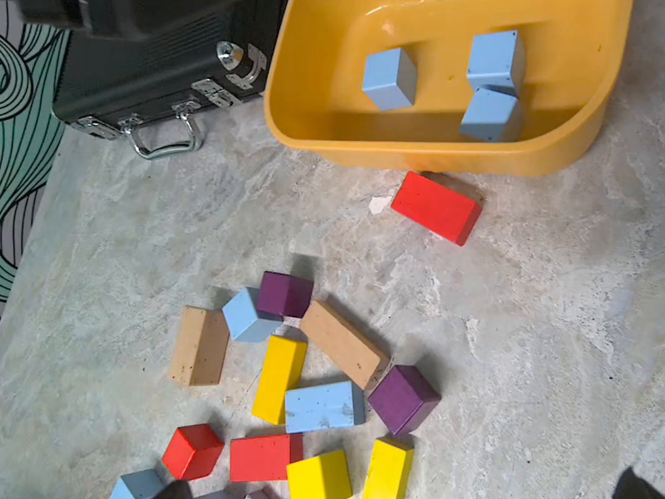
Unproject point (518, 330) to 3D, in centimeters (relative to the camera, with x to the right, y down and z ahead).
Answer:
(11.8, 4.8, 25.1)

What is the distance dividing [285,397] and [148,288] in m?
0.221

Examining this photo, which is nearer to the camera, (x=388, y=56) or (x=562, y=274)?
(x=562, y=274)

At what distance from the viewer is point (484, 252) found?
275mm

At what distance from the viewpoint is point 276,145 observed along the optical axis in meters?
0.413

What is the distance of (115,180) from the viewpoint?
1.823 ft

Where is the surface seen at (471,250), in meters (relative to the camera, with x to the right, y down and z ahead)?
(0.097, 0.001, 0.281)

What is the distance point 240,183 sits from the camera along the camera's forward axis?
0.429 meters

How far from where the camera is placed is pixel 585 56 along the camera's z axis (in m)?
0.265

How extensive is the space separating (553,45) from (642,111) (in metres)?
0.076

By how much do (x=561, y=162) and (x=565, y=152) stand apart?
0.046ft

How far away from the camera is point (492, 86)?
276 mm

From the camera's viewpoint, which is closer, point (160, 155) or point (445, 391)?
point (445, 391)

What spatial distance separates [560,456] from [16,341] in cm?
63.7

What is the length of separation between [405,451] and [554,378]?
103 millimetres

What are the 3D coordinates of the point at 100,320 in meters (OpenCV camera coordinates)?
(-0.246, 0.072, 0.501)

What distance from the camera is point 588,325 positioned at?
22.9cm

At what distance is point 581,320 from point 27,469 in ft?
1.902

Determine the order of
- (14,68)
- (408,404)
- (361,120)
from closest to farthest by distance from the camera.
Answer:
(408,404)
(361,120)
(14,68)

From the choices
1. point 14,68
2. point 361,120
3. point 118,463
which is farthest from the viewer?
point 14,68

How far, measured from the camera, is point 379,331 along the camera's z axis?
0.306 metres

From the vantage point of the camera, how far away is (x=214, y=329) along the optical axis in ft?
1.235

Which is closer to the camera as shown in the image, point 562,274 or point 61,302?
point 562,274
